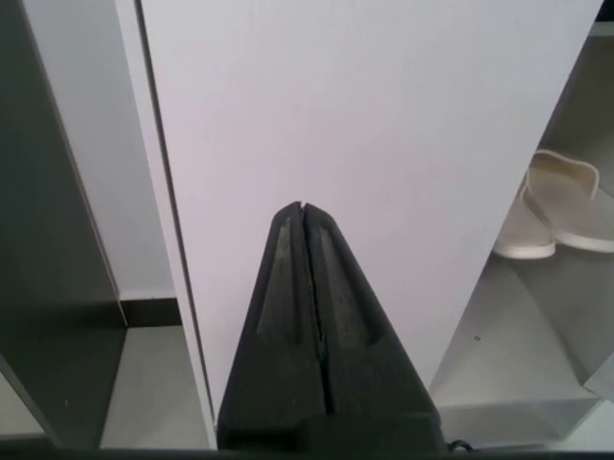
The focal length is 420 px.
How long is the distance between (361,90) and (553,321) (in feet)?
1.749

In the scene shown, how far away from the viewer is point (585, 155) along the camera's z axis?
567 mm

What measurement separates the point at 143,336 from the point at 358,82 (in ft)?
2.137

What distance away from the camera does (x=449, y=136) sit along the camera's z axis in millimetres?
278

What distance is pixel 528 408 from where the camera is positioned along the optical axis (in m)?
0.586

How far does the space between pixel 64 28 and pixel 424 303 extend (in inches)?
18.75

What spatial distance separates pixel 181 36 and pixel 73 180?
41.5 cm

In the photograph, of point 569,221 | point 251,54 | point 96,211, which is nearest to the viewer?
point 251,54

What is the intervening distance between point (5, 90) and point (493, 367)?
659 mm

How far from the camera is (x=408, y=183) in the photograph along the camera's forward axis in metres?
0.297

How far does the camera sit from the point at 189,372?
2.300 feet

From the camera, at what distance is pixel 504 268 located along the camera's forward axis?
714mm

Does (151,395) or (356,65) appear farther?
(151,395)

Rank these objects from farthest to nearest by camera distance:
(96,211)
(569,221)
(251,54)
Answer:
1. (96,211)
2. (569,221)
3. (251,54)

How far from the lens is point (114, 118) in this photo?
52.3 centimetres

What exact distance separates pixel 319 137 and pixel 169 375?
1.877 ft

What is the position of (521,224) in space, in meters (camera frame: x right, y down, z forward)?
(0.214, -0.005, 0.451)

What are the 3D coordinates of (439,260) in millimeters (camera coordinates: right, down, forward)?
(103, 24, 346)

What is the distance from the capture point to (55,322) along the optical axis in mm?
487

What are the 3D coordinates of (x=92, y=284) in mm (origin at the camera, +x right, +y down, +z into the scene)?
(-319, 81, 603)

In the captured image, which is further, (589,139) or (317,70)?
(589,139)

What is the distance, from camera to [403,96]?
0.256m

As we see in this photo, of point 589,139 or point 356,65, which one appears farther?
point 589,139
